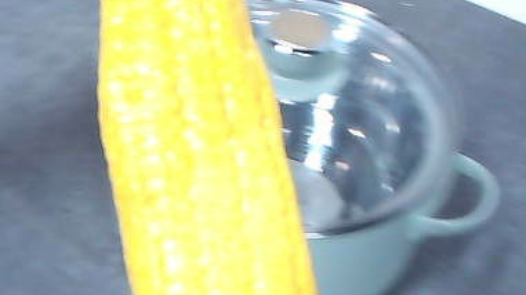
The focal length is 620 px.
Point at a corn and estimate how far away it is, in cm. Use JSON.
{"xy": [220, 273], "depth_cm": 11.1}
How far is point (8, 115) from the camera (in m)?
0.579
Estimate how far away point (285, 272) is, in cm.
11.3
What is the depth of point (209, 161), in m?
0.113
